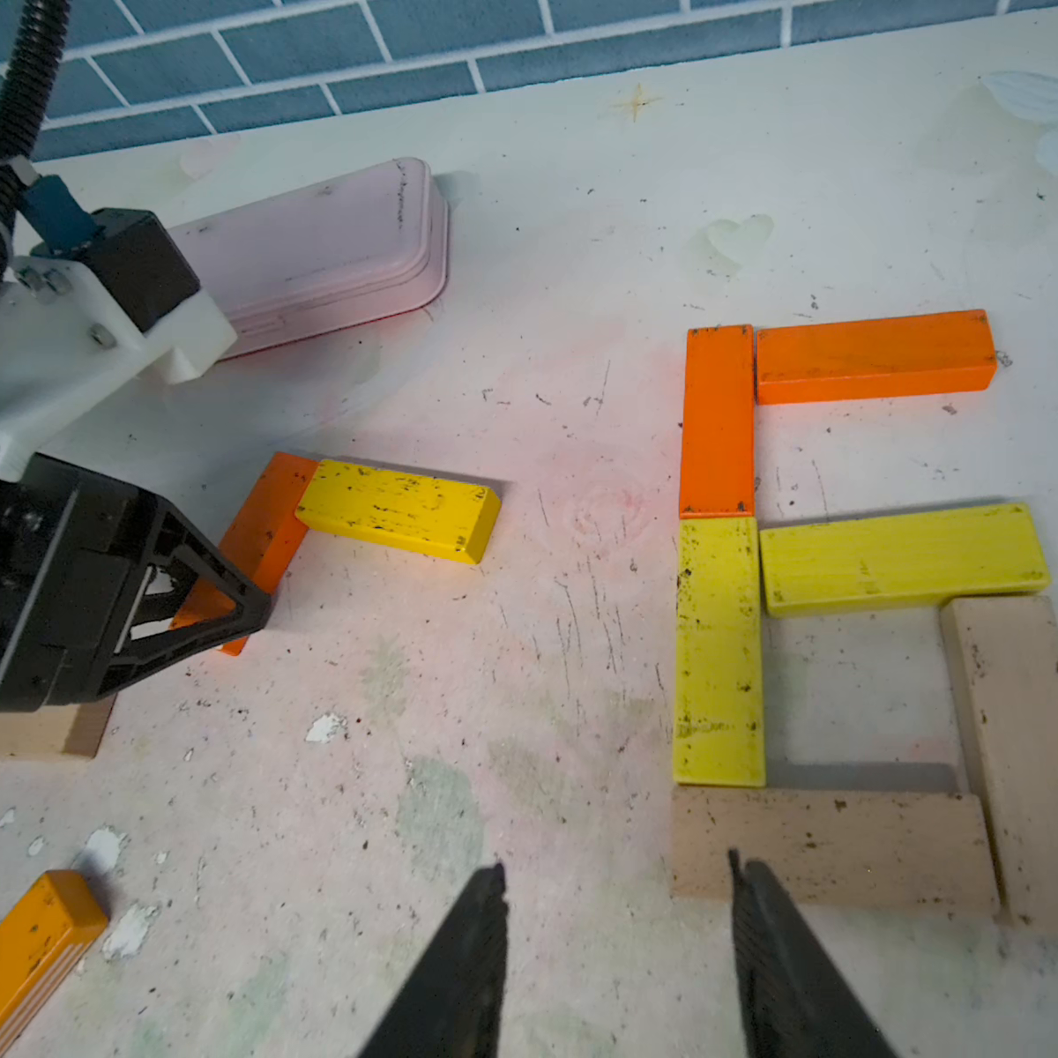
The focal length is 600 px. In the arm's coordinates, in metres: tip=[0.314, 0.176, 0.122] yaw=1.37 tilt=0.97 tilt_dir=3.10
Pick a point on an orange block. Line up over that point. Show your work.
Orange block: at (915, 354)
Spot straight below the gripper: (677, 890)
Gap right in the image: about 0.105 m
Gap up in the image: about 0.177 m
Image right, in the arm's axes = (cos(yaw), sin(yaw)) = (cos(1.37), sin(1.37)) = (0.199, 0.980)
Image up, in the arm's axes = (-sin(yaw), cos(yaw)) = (-0.980, 0.199)
Move = gap right * image right + gap up * image up = 0.105 * (0.199, 0.980) + 0.177 * (-0.980, 0.199) = (-0.153, 0.138) m
Goal = tip + move = (0.314, 0.176) + (-0.153, 0.138) = (0.161, 0.314) m
Length of the move = sqrt((-0.153)^2 + 0.138^2) = 0.206 m
Lined up before moving (within 0.02 m)? 0.206 >= 0.02, so no
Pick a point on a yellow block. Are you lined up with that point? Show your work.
Yellow block: at (904, 560)
Spot straight below the gripper: (677, 890)
Gap right in the image: about 0.084 m
Gap up in the image: about 0.095 m
Image right, in the arm's axes = (cos(yaw), sin(yaw)) = (cos(1.37), sin(1.37)) = (0.199, 0.980)
Image up, in the arm's axes = (-sin(yaw), cos(yaw)) = (-0.980, 0.199)
Move = gap right * image right + gap up * image up = 0.084 * (0.199, 0.980) + 0.095 * (-0.980, 0.199) = (-0.076, 0.101) m
Goal = tip + move = (0.314, 0.176) + (-0.076, 0.101) = (0.238, 0.277) m
Length of the move = sqrt((-0.076)^2 + 0.101^2) = 0.126 m
Lined up (within 0.02 m)? 0.126 >= 0.02, so no
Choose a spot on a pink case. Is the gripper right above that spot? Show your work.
Pink case: at (322, 258)
Spot straight below the gripper: (677, 890)
Gap right in the image: about -0.171 m
Gap up in the image: about 0.274 m
Image right, in the arm's axes = (cos(yaw), sin(yaw)) = (cos(1.37), sin(1.37)) = (0.199, 0.980)
Image up, in the arm's axes = (-sin(yaw), cos(yaw)) = (-0.980, 0.199)
Move = gap right * image right + gap up * image up = -0.171 * (0.199, 0.980) + 0.274 * (-0.980, 0.199) = (-0.303, -0.113) m
Goal = tip + move = (0.314, 0.176) + (-0.303, -0.113) = (0.011, 0.063) m
Length of the move = sqrt((-0.303)^2 + (-0.113)^2) = 0.323 m
Lined up (within 0.02 m)? 0.323 >= 0.02, so no
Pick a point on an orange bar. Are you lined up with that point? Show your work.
Orange bar: at (715, 482)
Spot straight below the gripper: (677, 890)
Gap right in the image: about 0.022 m
Gap up in the image: about 0.131 m
Image right, in the arm's axes = (cos(yaw), sin(yaw)) = (cos(1.37), sin(1.37)) = (0.199, 0.980)
Image up, in the arm's axes = (-sin(yaw), cos(yaw)) = (-0.980, 0.199)
Move = gap right * image right + gap up * image up = 0.022 * (0.199, 0.980) + 0.131 * (-0.980, 0.199) = (-0.124, 0.048) m
Goal = tip + move = (0.314, 0.176) + (-0.124, 0.048) = (0.190, 0.224) m
Length of the move = sqrt((-0.124)^2 + 0.048^2) = 0.133 m
Lined up (within 0.02 m)? 0.133 >= 0.02, so no
